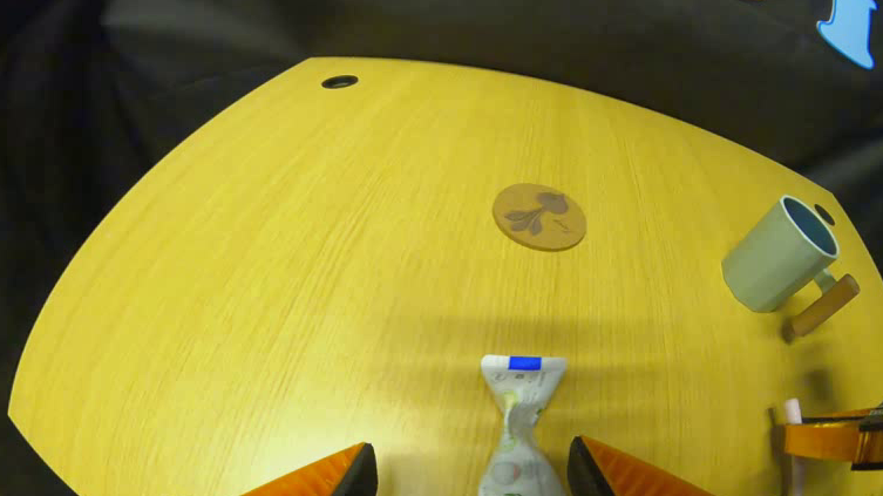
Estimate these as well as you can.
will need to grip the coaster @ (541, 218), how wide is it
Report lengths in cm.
~8.1 cm
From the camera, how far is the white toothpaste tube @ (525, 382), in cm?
~19.7 cm
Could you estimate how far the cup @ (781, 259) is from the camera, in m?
~0.233 m
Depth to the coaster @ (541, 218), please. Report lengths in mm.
~301 mm
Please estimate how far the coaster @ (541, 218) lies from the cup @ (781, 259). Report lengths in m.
~0.213 m
